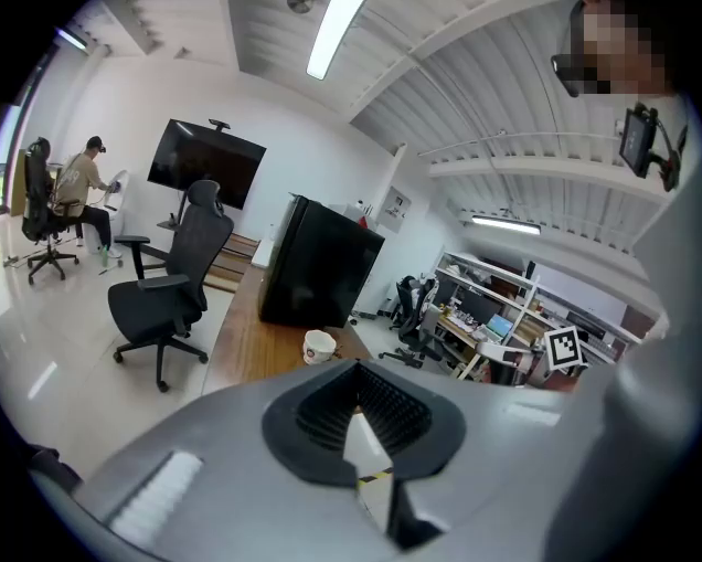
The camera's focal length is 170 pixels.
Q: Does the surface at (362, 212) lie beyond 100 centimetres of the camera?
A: yes
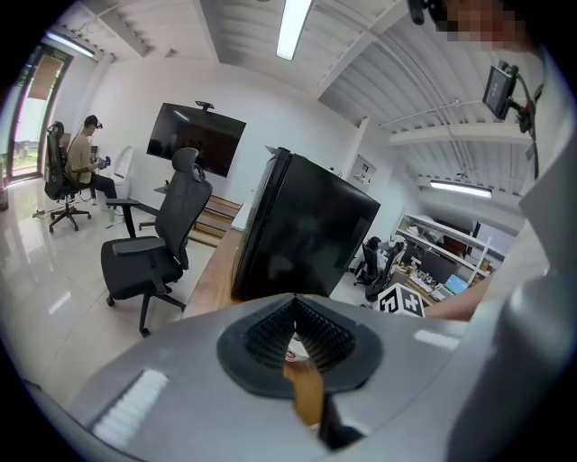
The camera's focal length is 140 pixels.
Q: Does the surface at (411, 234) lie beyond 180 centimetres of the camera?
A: yes
